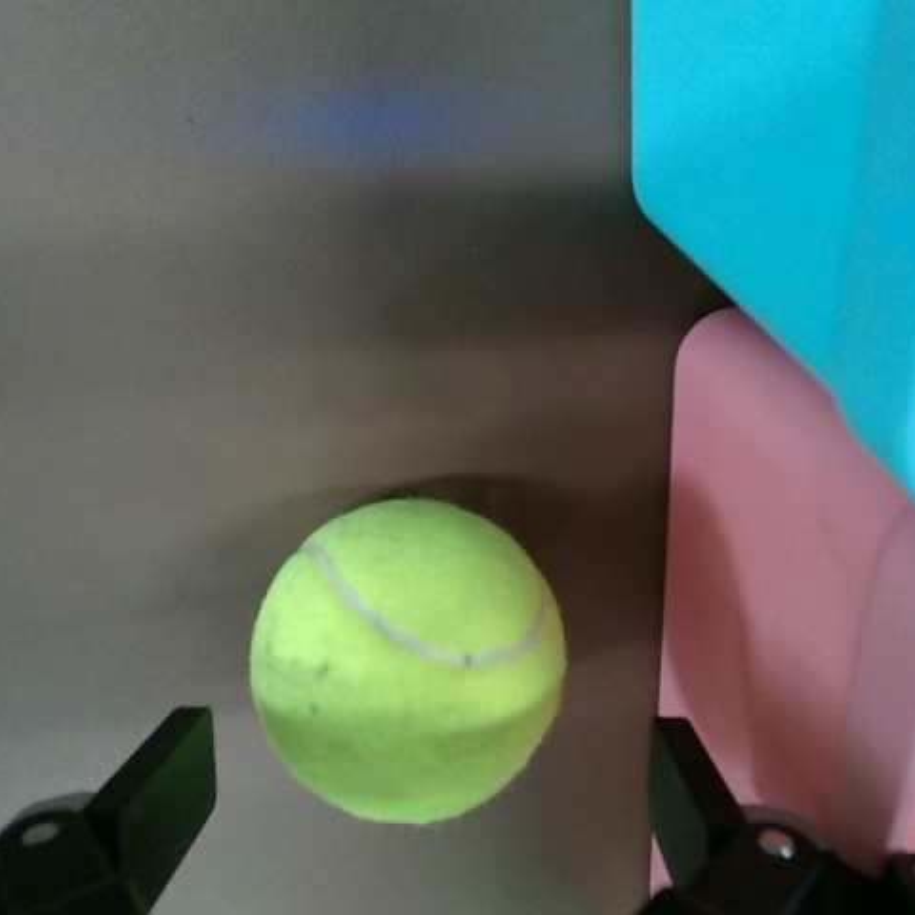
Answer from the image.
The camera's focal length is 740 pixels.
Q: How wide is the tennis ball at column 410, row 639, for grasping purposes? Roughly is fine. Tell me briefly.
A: 6 cm or so.
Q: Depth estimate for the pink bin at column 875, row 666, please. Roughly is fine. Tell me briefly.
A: 10 cm from the camera.
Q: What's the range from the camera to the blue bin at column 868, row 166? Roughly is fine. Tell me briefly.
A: 7 cm.
